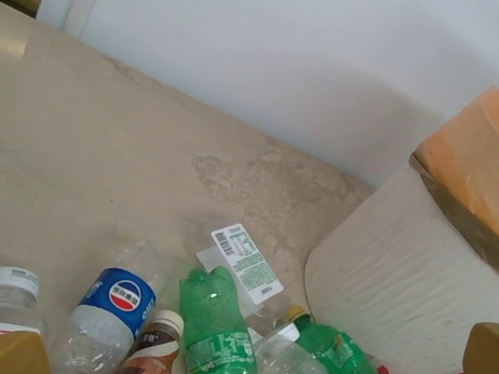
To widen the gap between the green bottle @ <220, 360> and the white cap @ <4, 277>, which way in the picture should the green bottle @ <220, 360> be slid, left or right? right
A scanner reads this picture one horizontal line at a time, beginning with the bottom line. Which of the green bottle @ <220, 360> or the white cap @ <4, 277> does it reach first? the green bottle
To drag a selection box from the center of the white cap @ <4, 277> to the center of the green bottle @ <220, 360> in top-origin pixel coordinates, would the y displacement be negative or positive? positive
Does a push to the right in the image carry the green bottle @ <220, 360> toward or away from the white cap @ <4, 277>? away from
